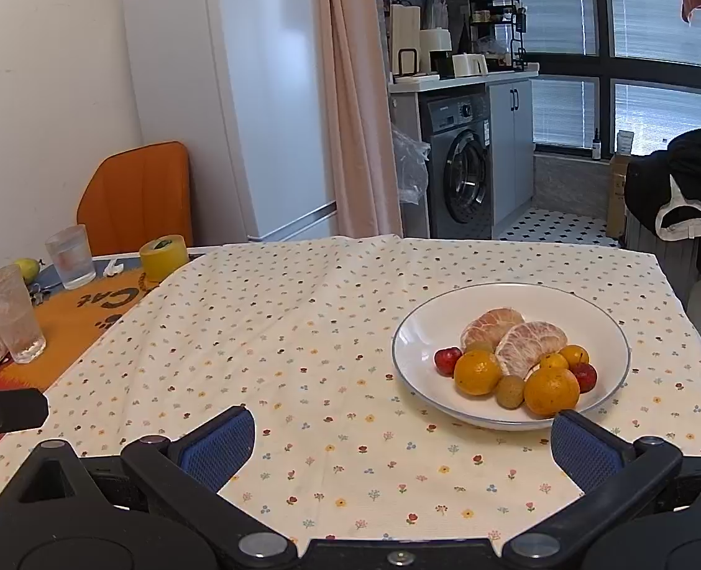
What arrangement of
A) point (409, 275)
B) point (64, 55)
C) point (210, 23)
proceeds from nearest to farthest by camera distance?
point (409, 275)
point (210, 23)
point (64, 55)

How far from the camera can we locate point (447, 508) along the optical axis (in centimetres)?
27.7

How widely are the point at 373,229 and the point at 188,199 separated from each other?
0.60 m

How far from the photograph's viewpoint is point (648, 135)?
7.337 feet

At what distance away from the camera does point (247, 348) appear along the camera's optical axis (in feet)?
1.61

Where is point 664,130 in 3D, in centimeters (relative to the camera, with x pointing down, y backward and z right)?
(-94.0, -216.1, 181.5)

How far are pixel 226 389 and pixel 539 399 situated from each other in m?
0.29

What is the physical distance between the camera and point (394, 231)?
1581 millimetres

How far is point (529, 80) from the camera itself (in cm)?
243.1

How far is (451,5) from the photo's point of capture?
2.52m

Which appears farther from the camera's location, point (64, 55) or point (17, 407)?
point (64, 55)

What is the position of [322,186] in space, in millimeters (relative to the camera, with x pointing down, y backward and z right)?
(-299, -1399, -89)

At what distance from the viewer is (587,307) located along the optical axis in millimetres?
402

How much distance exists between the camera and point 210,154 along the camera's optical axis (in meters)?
1.21

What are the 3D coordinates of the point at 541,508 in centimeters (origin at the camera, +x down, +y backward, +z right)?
(14.8, -26.2, 12.3)

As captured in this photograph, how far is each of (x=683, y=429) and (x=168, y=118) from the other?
1.42m

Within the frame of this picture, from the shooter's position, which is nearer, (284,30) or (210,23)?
(210,23)

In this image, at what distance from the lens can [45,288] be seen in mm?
775

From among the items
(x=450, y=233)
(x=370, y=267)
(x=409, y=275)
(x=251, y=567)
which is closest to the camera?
(x=251, y=567)

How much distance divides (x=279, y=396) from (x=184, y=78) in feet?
3.55

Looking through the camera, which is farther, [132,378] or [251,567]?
[132,378]

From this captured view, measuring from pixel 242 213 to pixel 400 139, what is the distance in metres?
0.68

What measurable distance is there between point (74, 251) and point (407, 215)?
1335mm
